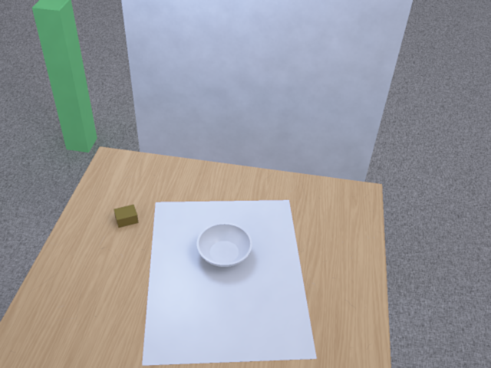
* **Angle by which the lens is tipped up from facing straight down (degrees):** 47
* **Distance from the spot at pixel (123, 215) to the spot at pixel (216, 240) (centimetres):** 18.1
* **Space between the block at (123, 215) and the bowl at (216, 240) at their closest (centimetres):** 13.0
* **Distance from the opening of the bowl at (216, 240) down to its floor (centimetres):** 2.4
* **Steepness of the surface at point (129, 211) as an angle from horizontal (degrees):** 0
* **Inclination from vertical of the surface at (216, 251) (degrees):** 90
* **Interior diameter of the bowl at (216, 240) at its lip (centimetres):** 9.2
